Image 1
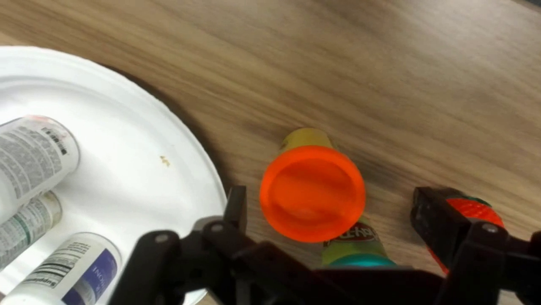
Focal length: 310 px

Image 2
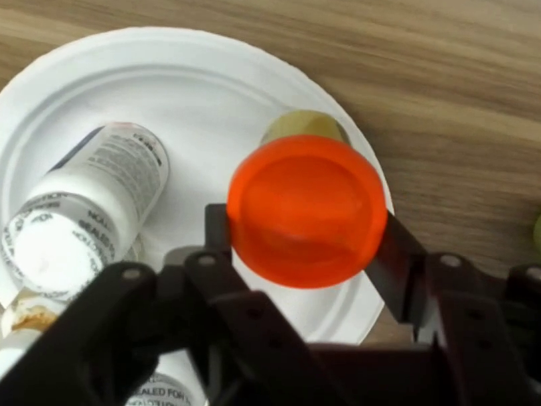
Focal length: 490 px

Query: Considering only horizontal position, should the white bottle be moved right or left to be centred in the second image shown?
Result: Right
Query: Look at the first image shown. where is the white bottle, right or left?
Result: Left
